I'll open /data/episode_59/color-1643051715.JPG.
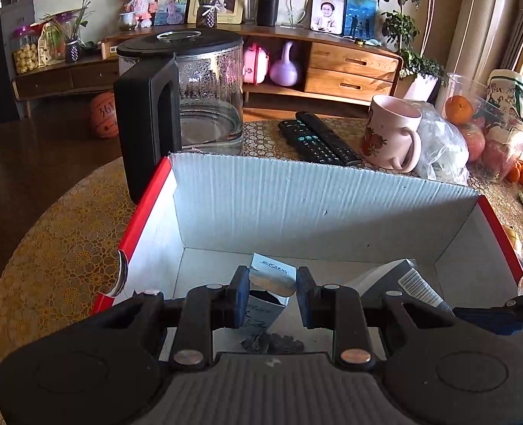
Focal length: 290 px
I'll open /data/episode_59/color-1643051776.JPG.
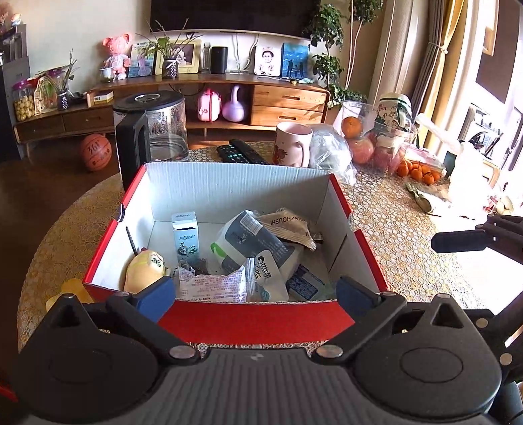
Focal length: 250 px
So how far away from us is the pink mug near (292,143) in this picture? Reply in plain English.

The pink mug near (292,143) sits about 51.8 centimeters away.

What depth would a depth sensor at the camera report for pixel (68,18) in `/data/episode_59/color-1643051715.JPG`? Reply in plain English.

Roughly 120.5 centimeters.

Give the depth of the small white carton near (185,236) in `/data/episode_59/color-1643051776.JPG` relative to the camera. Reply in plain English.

About 29.3 centimeters.

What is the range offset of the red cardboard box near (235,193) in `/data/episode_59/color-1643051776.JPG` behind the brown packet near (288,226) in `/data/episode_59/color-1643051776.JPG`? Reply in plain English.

Around 6.7 centimeters deeper.

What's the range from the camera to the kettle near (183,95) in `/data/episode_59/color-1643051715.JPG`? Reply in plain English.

It's 22.7 centimeters away.

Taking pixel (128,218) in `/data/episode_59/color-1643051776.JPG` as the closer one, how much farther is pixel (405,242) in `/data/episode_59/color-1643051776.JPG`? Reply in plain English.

Close to 15.5 centimeters.

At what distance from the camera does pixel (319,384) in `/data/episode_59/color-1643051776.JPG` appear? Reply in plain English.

About 4.6 centimeters.

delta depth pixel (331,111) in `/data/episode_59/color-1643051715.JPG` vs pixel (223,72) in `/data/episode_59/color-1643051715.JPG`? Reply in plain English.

It's 129.5 centimeters farther away.

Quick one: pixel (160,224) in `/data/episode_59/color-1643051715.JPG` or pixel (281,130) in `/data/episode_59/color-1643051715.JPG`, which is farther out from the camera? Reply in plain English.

Pixel (281,130) in `/data/episode_59/color-1643051715.JPG` sits farther back.

